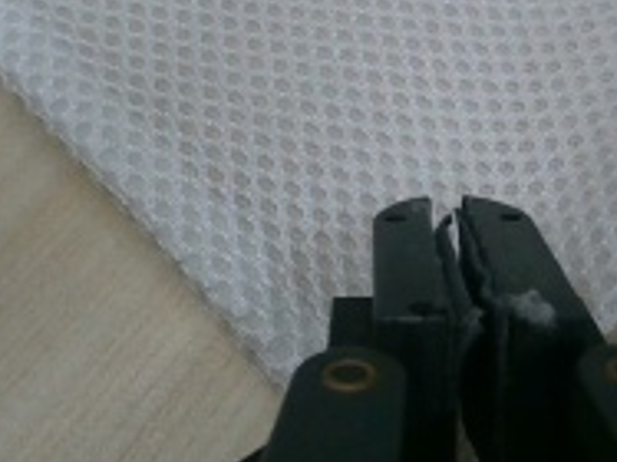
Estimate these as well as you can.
- depth of the spot at pixel (x=344, y=166)
- 10.8 centimeters
- Quick sanity check: the spot at pixel (x=202, y=143) more than 20 centimeters out from the camera?
- no
- How far is the spot at pixel (x=41, y=64) from where the picture was taken?
- 11.0 centimeters
- Taking 20 centimeters as the threshold, is the spot at pixel (x=410, y=206) beyond it from the camera?
- no
- depth from camera for the spot at pixel (x=324, y=295)
- 9.8 centimeters
- I'm wondering how far the spot at pixel (x=90, y=113) is from the spot at pixel (x=324, y=295).
- 4.3 centimeters
